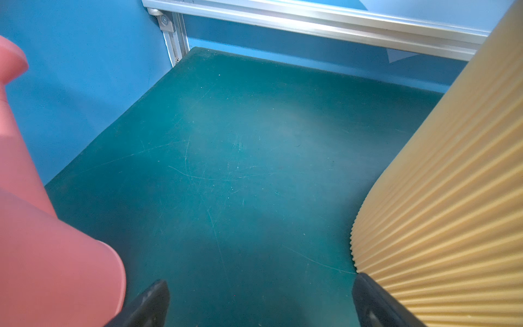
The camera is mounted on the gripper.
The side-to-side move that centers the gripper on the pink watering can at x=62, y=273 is 4 in to the left.
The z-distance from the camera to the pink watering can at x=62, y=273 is 4 in.
